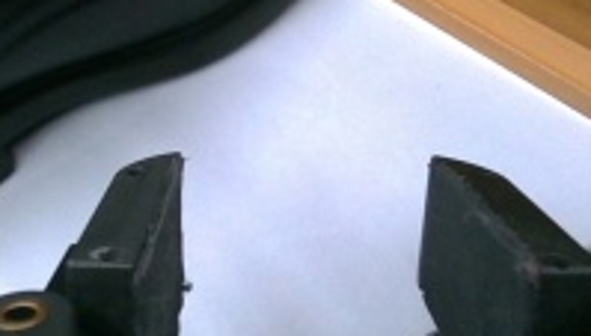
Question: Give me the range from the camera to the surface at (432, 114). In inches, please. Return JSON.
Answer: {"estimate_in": 9.5}

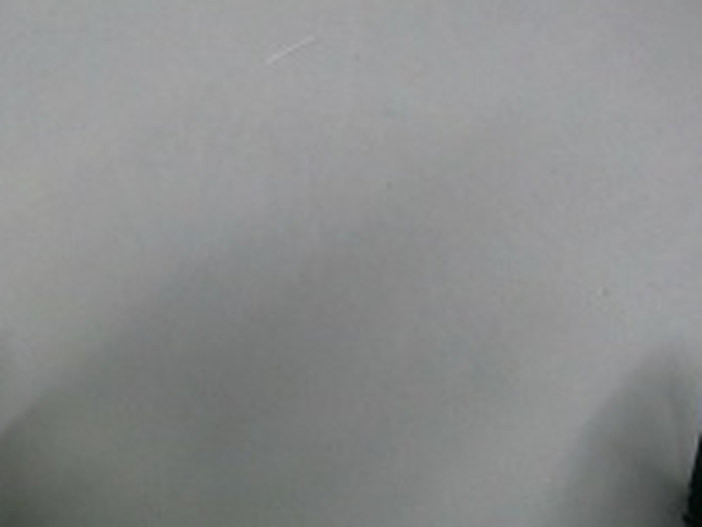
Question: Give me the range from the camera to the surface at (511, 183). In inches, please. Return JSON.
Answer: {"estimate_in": 4.9}

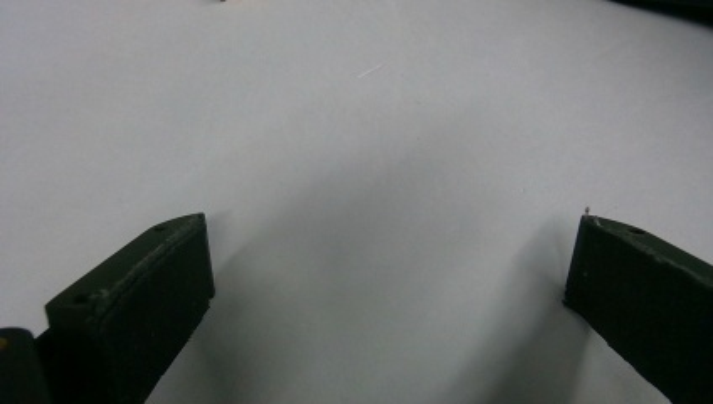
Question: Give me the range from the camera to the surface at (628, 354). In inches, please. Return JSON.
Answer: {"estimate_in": 2.8}

